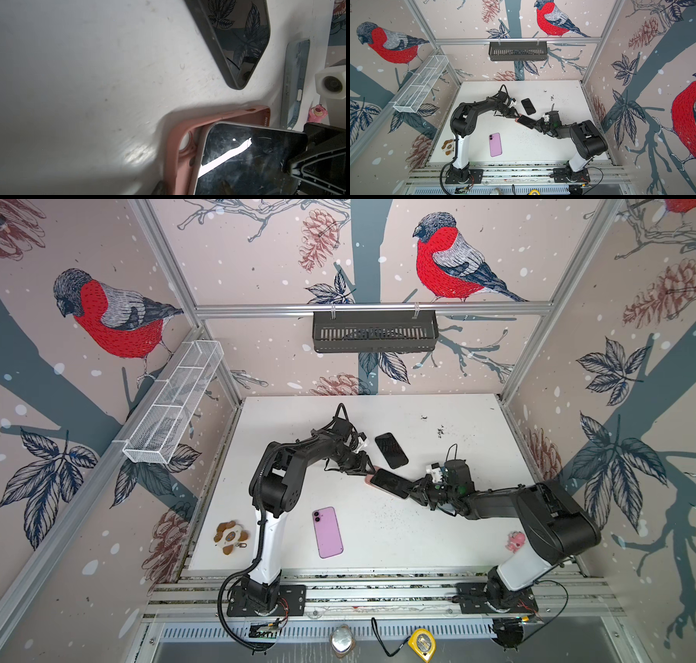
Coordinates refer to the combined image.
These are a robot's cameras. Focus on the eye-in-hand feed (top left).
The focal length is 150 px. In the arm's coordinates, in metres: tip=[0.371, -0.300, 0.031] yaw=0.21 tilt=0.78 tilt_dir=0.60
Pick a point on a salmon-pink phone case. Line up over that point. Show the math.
Salmon-pink phone case: pixel (179, 168)
Where the gripper would land: (181, 179)
Offset right in the picture ≈ 0.000 m
Offset up in the picture ≈ 0.008 m
Picture right, in the arm's axes = (cos(yaw), sin(yaw)) = (cos(0.21), sin(0.21)) = (0.978, 0.208)
Picture up, in the arm's axes = (-sin(yaw), cos(yaw)) = (-0.208, 0.978)
Move = offset right × picture right + offset up × picture up = 0.000 × (0.978, 0.208) + 0.008 × (-0.208, 0.978) = (-0.002, 0.008) m
Goal = tip + move = (0.371, -0.300) + (-0.002, 0.008) = (0.369, -0.292) m
Length of the move = √((-0.002)² + 0.008²) = 0.008 m
Lined up already (within 0.02 m)? 0.008 < 0.02, so yes
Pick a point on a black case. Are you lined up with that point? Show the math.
Black case: pixel (233, 21)
Where the gripper would land: (181, 179)
Offset right in the picture ≈ 0.042 m
Offset up in the picture ≈ 0.101 m
Picture right, in the arm's axes = (cos(yaw), sin(yaw)) = (cos(0.21), sin(0.21)) = (0.978, 0.208)
Picture up, in the arm's axes = (-sin(yaw), cos(yaw)) = (-0.208, 0.978)
Move = offset right × picture right + offset up × picture up = 0.042 × (0.978, 0.208) + 0.101 × (-0.208, 0.978) = (0.020, 0.108) m
Goal = tip + move = (0.371, -0.300) + (0.020, 0.108) = (0.391, -0.192) m
Length of the move = √(0.020² + 0.108²) = 0.110 m
Lined up (within 0.02 m)? 0.110 ≥ 0.02, so no
